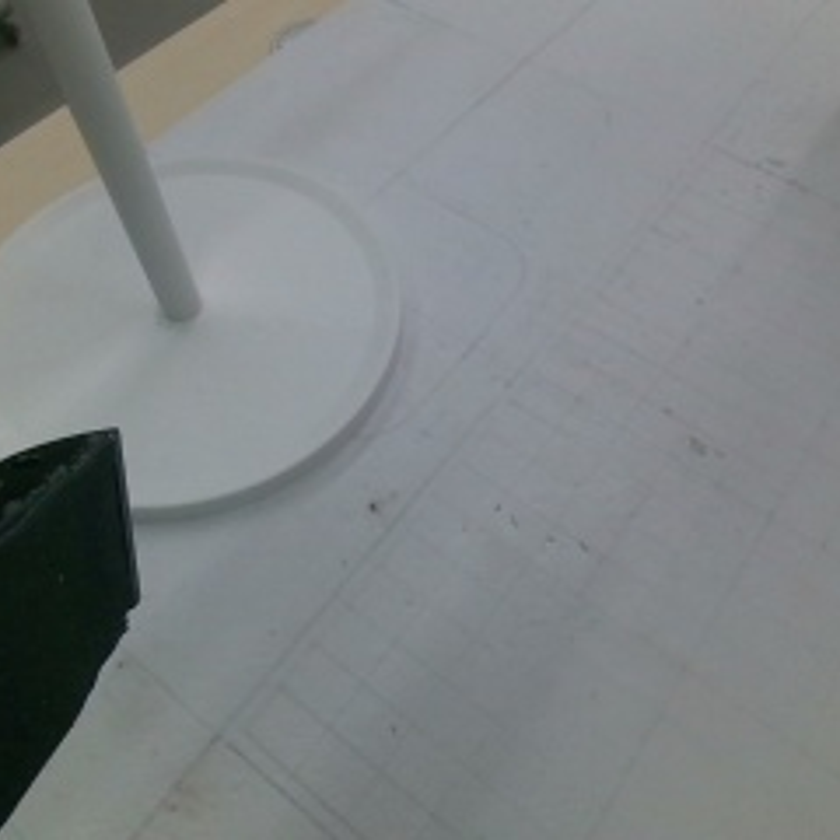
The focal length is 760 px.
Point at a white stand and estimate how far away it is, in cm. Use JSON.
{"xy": [232, 390], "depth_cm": 33.8}
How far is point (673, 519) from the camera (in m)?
0.32
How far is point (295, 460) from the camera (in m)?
0.32
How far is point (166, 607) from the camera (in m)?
0.30
